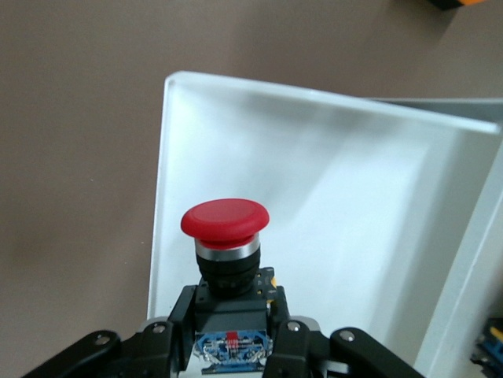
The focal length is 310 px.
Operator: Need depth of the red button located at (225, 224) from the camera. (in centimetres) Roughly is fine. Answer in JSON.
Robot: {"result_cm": 13}
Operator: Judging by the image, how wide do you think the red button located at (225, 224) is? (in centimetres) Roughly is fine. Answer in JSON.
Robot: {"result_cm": 4}
